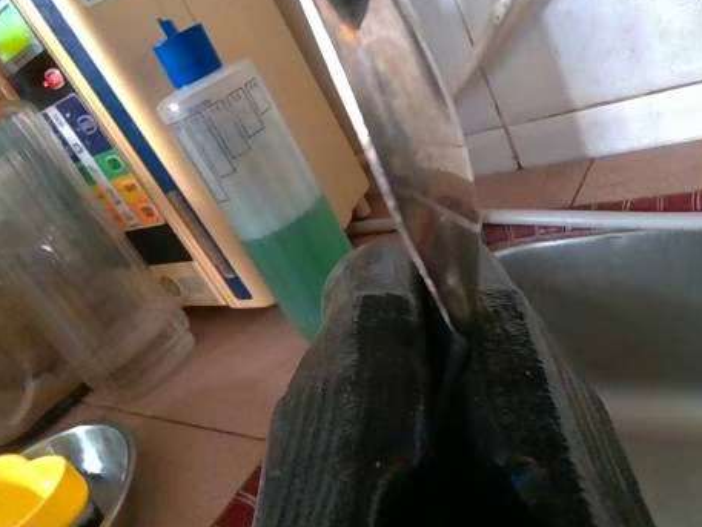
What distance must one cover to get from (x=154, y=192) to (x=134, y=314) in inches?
3.71

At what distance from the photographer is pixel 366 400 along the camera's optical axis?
5.9 centimetres

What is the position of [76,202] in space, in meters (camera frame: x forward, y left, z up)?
(0.419, 0.186, 0.042)

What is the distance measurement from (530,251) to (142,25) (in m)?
0.271

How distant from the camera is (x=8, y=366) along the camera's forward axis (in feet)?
1.474

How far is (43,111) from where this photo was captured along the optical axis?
41.1 cm

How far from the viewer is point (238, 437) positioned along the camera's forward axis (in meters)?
0.351

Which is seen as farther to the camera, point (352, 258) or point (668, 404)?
point (668, 404)

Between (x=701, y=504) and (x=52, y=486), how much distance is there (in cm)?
34.8

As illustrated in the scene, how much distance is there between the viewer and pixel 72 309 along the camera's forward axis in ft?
1.433

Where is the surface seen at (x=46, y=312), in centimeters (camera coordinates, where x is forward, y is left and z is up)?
(43.4, 21.1, -3.4)

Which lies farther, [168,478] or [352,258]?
[168,478]

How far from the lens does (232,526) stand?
0.302m

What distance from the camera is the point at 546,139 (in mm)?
433

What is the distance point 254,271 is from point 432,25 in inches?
8.41

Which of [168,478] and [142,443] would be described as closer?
[168,478]

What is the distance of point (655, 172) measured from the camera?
1.216 feet

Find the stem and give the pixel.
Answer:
(386, 128)
